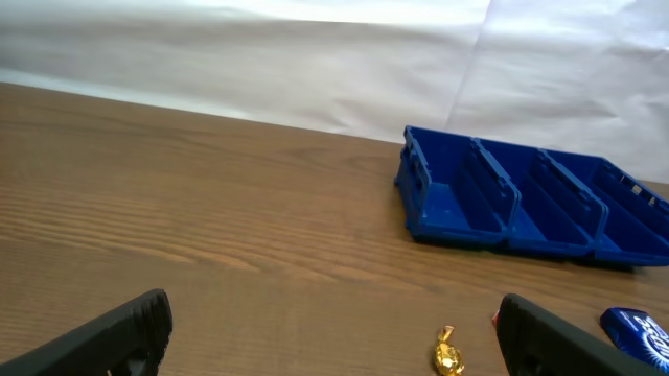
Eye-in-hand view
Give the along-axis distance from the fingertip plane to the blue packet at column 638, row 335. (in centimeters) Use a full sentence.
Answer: The approach-axis offset between the TCP and the blue packet at column 638, row 335 is 14.8 centimeters.
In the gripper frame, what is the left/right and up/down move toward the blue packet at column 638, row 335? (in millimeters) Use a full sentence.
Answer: The sideways and vertical offset from the gripper's axis to the blue packet at column 638, row 335 is 258 millimeters right and 168 millimeters down.
